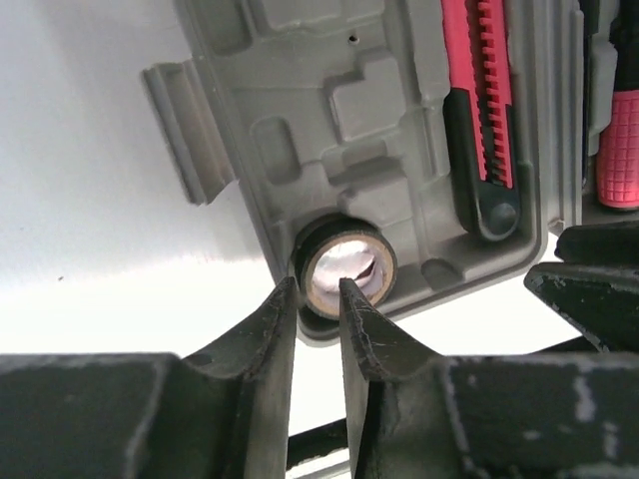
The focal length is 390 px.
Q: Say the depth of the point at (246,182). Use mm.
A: 134 mm
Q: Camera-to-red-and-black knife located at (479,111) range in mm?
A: 154 mm
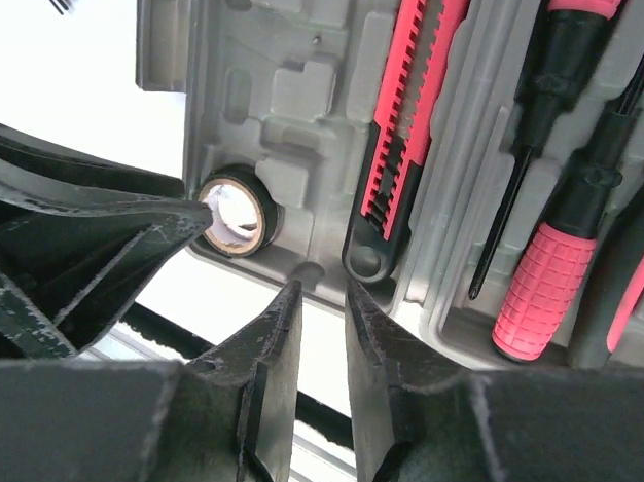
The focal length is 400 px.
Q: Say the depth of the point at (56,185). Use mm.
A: 119 mm
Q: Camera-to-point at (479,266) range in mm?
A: 159 mm
